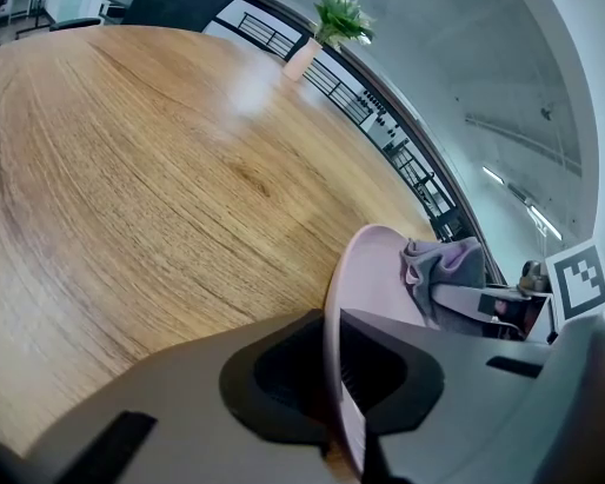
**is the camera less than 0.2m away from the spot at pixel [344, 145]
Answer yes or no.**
No.

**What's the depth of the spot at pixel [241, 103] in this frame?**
Roughly 0.179m.

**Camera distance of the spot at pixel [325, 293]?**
Roughly 0.135m.

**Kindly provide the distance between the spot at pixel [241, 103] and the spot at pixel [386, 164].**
Roughly 0.653m.

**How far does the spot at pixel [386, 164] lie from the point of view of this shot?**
Roughly 0.645m.

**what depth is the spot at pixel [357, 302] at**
Roughly 0.144m.

